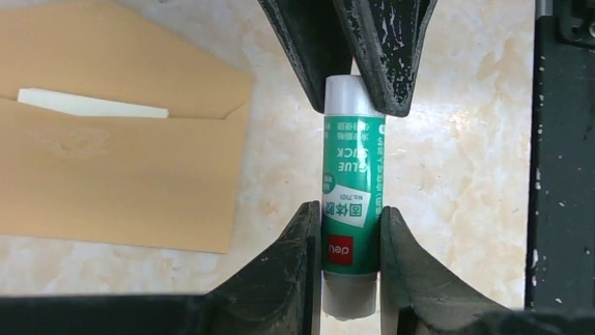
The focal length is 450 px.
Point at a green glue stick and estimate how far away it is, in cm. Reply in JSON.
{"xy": [353, 119], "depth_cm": 13.2}
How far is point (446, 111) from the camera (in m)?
0.361
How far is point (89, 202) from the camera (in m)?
0.299
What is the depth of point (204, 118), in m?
0.321
